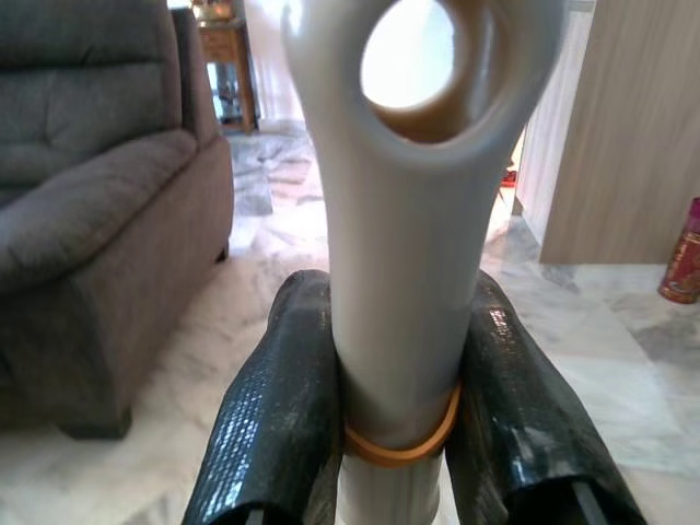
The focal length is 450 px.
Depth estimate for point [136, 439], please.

1032 mm

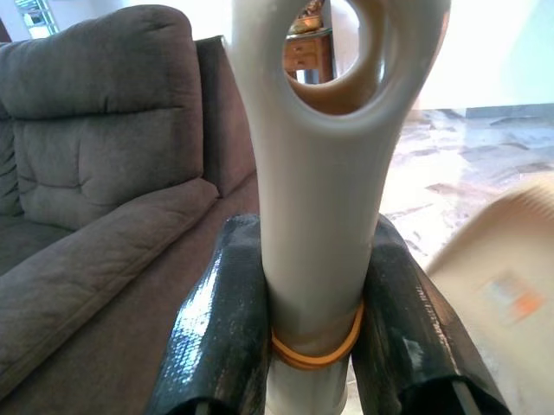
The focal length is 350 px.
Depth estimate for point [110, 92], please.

829 mm

